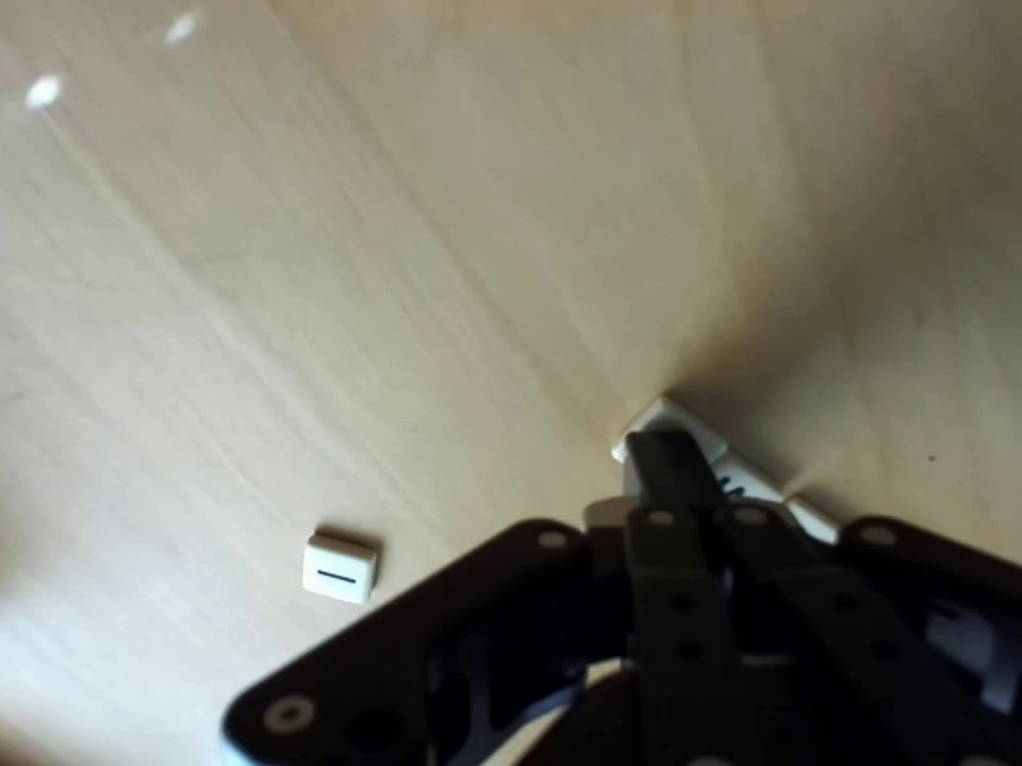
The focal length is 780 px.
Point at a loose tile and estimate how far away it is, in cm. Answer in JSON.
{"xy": [338, 568], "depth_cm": 20.6}
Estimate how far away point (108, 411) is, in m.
0.20
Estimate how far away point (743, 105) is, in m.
0.13
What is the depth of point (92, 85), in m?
0.15
